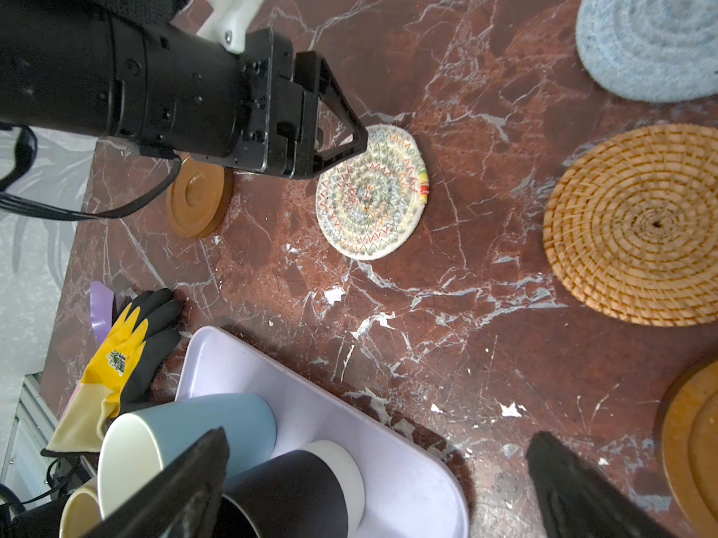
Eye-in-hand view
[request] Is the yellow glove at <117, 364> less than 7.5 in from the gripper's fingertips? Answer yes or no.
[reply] No
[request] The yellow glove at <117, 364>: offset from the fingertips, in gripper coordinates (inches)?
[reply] Move the gripper 12.7 in left, 7.4 in down and 9.4 in forward.
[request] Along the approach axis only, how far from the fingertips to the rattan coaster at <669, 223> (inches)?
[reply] It's 3.8 in.
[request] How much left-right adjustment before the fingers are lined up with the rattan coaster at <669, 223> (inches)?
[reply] Something like 6.5 in right.
